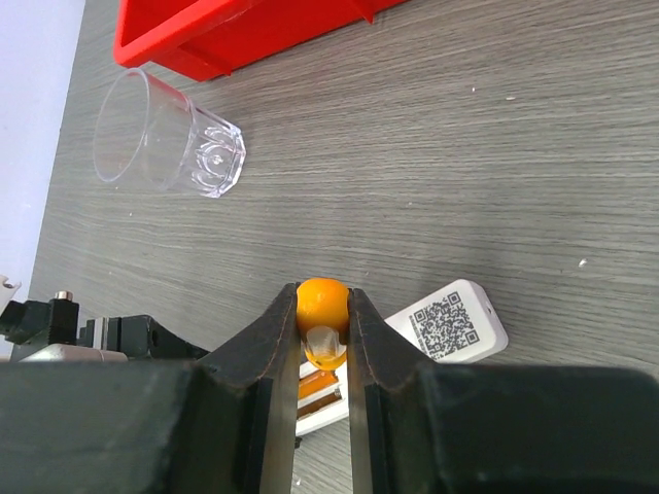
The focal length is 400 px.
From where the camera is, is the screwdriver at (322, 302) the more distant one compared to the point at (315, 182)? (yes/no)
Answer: No.
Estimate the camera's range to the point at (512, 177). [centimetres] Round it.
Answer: 20 cm.
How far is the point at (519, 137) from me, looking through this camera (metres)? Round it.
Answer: 0.20 m.
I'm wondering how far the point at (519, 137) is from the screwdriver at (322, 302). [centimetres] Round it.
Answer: 14 cm.
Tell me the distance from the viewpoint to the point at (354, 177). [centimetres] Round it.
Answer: 26 cm.
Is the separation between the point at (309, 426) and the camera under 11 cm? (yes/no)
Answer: No.
